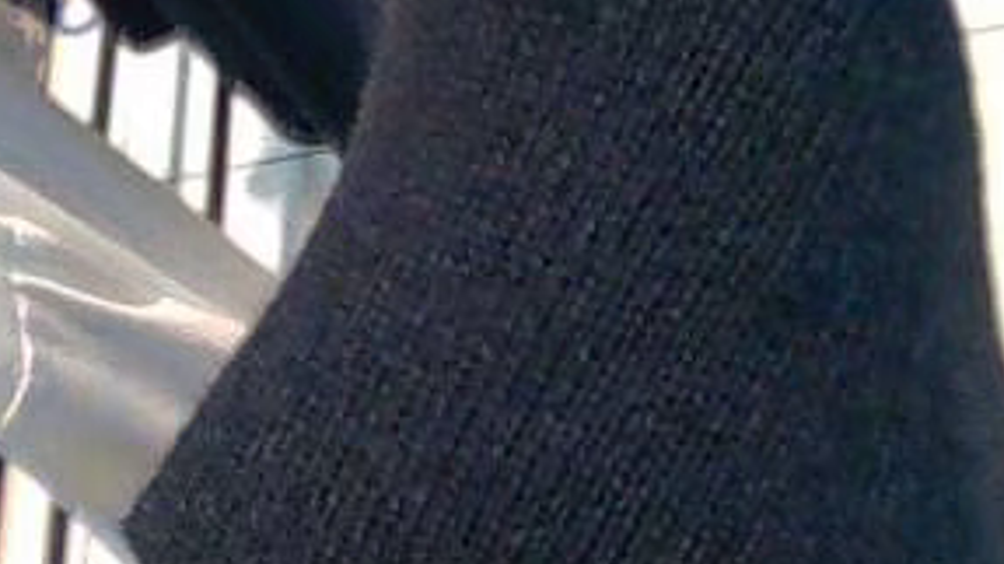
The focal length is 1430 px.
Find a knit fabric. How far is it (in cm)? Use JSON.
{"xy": [599, 488], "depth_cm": 6.7}
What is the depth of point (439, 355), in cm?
7.0
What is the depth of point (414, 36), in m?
0.078
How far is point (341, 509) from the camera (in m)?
0.071
